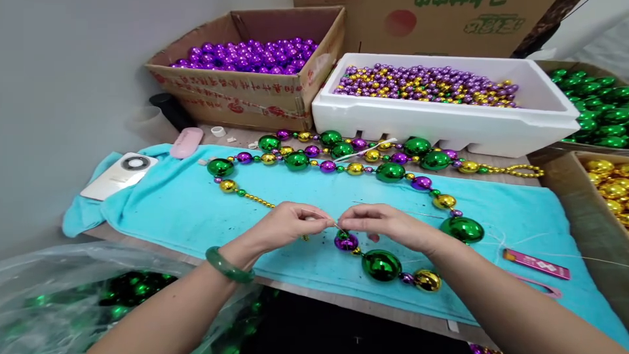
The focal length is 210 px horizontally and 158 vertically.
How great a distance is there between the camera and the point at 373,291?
0.330m

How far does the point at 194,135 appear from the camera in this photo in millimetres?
562

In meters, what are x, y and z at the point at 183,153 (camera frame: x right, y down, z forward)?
(-0.336, -0.079, 0.510)

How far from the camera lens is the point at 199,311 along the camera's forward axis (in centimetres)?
21.2

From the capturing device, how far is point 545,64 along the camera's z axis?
0.864 meters

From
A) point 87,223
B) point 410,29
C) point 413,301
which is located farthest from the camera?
point 410,29

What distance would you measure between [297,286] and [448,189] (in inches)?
15.20

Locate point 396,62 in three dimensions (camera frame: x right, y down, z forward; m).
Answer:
(0.234, -0.435, 0.589)

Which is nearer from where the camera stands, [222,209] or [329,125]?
[222,209]

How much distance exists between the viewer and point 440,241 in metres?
0.247

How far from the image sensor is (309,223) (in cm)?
26.0

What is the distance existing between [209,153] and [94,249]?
0.323 m

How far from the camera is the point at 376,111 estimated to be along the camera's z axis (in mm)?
461

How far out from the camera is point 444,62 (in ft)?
1.909

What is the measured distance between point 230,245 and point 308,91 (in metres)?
0.418

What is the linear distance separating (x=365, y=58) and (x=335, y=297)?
0.770 metres

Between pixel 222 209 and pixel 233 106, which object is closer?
pixel 222 209

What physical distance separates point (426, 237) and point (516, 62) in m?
0.682

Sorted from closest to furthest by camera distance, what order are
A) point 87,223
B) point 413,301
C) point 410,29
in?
1. point 413,301
2. point 87,223
3. point 410,29

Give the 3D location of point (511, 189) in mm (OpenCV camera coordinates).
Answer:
(406, 33, 447)

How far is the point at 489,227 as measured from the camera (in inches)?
15.68

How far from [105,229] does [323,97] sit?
599 millimetres

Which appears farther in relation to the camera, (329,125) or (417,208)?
(329,125)
